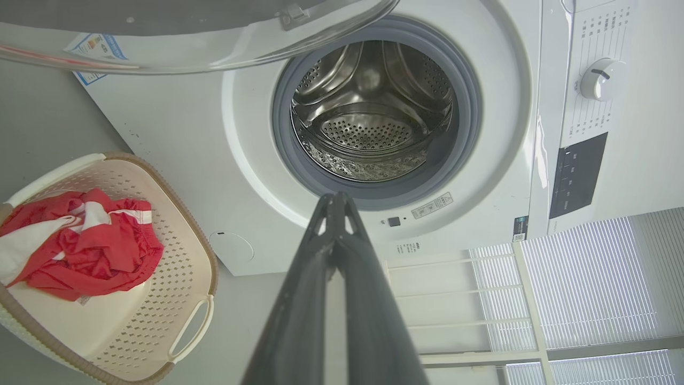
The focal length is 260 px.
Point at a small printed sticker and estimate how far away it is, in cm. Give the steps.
Pixel: (442, 201)
Opposite edges: (413, 215), (451, 196)
Apparent span = sqrt((451 - 413)^2 + (215 - 196)^2) = 42 px
True span ≈ 8.2 cm
Depth = focal length * true span / apparent span = 260 * 8.2 / 42 = 50.8 cm
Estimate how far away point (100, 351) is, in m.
0.40
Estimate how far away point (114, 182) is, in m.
0.41
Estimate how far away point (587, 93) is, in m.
0.36
